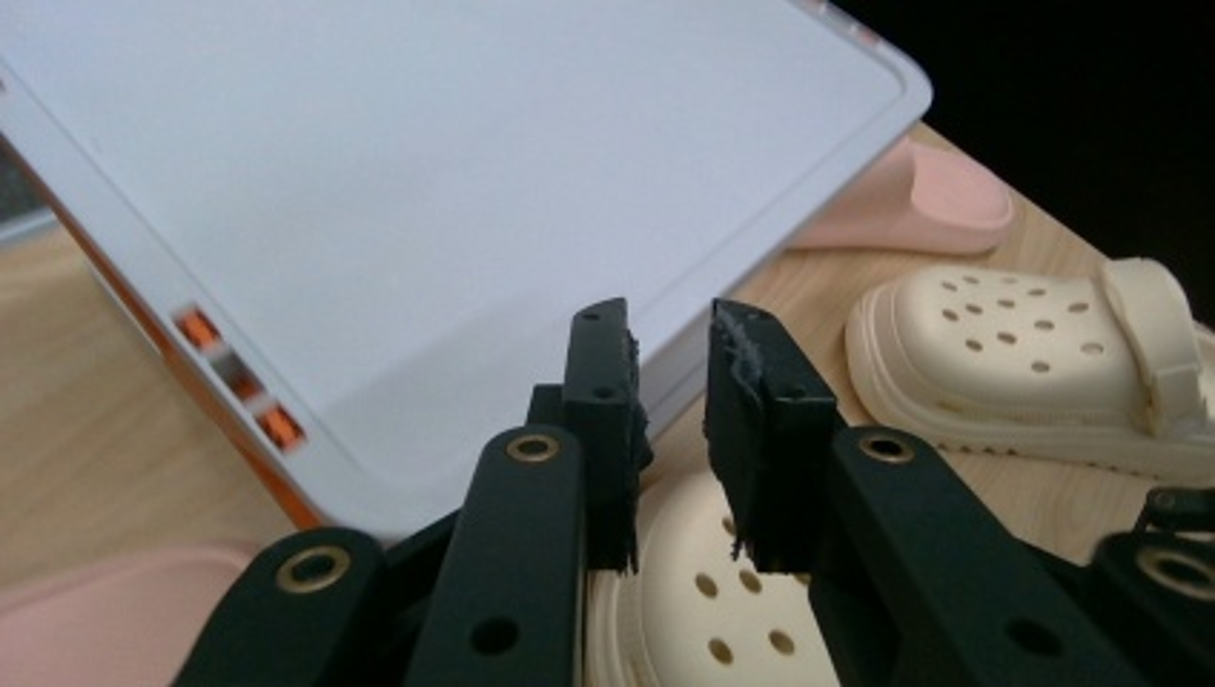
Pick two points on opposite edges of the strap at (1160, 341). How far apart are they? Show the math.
True span ≈ 9.7 cm
Edges: (1133, 260), (1190, 431)
Span in pixels = √((1190 - 1133)² + (431 - 260)²) = 180 px
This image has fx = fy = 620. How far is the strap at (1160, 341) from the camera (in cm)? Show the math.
Distance = focal length × true span / span in pixels = 620 × 9.7 / 180 = 33.4 cm
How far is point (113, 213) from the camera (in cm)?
12.6
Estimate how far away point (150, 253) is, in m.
0.12
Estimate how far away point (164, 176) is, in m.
0.14
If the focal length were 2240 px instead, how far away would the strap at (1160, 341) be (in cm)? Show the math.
Distance = focal length × true span / span in pixels = 2240 × 9.7 / 180 = 120.7 cm
